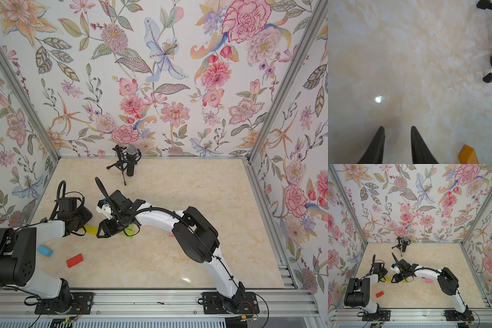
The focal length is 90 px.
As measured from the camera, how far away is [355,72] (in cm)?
8.1

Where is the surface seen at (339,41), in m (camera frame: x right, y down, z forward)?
(-0.064, -0.034, 0.074)

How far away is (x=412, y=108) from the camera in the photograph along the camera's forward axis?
0.391ft

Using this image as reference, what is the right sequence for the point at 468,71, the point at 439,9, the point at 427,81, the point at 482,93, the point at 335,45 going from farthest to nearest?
the point at 482,93 > the point at 468,71 > the point at 439,9 > the point at 427,81 > the point at 335,45

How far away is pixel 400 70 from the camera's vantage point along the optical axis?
0.111 m

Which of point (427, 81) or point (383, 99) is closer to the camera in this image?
point (383, 99)

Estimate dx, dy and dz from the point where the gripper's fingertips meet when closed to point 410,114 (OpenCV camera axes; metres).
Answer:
(0.013, -0.011, 0.021)

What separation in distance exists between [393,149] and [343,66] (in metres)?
0.098

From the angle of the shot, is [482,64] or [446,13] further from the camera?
[482,64]

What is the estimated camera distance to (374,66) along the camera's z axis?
0.302 feet

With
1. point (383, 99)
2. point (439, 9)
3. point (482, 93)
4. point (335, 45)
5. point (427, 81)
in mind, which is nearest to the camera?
point (335, 45)

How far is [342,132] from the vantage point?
2.93 inches

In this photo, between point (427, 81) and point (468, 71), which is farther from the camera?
point (468, 71)

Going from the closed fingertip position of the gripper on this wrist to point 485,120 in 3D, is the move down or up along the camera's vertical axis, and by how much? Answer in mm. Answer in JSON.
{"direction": "down", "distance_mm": 35}

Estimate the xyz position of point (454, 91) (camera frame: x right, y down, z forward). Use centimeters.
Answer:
(7.6, 1.6, 17.3)

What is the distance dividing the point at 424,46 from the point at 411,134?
10.7cm

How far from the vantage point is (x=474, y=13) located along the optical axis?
0.749ft

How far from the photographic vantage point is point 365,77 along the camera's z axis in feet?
0.284

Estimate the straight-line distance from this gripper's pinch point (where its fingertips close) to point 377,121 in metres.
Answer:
0.024

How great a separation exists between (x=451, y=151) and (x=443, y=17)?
0.209m

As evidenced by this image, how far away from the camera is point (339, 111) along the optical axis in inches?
2.89

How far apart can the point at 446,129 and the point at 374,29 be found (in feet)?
0.552

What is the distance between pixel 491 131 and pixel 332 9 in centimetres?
36.7

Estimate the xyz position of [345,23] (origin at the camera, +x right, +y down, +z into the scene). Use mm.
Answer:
(-60, -51, 77)

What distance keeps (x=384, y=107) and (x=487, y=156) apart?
11.16 inches

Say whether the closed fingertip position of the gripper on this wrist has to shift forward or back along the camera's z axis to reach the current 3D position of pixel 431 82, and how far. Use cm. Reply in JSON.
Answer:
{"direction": "forward", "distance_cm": 4.5}

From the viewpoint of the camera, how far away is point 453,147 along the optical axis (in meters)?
0.168
